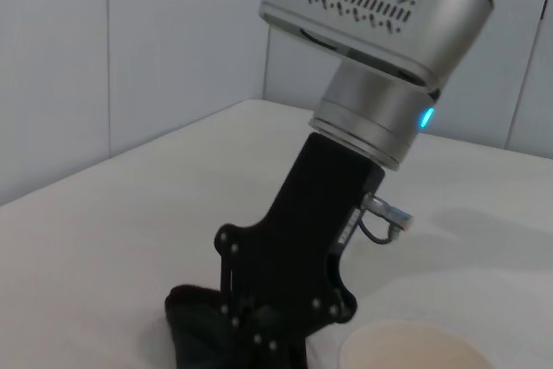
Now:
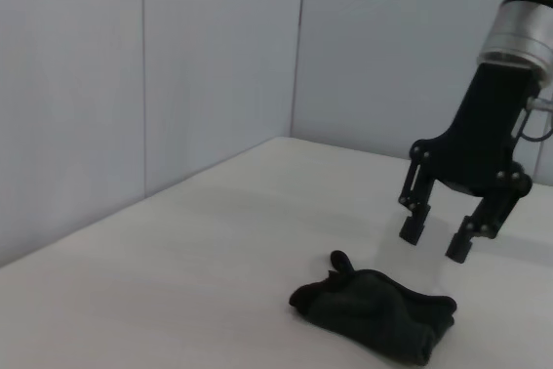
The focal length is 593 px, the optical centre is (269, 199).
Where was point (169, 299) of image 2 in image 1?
[132, 262]
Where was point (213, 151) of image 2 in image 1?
[182, 111]
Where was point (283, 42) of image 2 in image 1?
out of view
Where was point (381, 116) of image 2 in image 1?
hidden
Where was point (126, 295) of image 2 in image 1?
[87, 257]
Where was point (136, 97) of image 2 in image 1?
[99, 50]
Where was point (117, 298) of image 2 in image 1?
[78, 260]
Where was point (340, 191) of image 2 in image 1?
hidden
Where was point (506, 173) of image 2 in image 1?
moved
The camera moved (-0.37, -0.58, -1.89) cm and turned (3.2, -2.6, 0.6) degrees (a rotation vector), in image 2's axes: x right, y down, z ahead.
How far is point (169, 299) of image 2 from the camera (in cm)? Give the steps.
In image 1: (132, 262)
Lens distortion: small
With the camera's turn undone = (132, 262) rotated by (-3.2, 2.6, -0.6) degrees = (160, 296)
Disparity in x = 160 - 169 = -9 px, too small to triangulate
Depth ≈ 49.9 cm
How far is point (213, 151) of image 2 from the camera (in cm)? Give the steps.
In image 1: (182, 111)
Lens distortion: small
With the camera's turn undone = (182, 111) rotated by (-3.2, 2.6, -0.6) degrees = (209, 146)
Disparity in y = 146 - 151 = -5 px, too small to triangulate
Depth ≈ 82.2 cm
